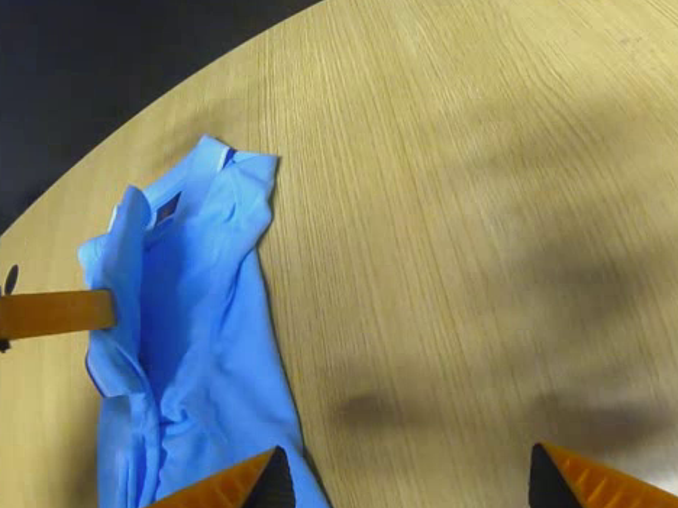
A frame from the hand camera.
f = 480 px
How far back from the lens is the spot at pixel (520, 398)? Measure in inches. It's roughly 7.8 inches from the lens.
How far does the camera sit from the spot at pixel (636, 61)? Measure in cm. It's roughly 23.1 centimetres from the lens.
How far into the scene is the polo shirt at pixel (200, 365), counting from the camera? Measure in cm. That's 29.9 centimetres.
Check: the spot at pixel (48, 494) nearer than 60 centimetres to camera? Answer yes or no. yes
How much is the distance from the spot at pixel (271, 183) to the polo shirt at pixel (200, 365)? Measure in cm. I'd say 15.6 centimetres.
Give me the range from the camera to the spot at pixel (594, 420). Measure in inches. Maybe 6.9 inches.
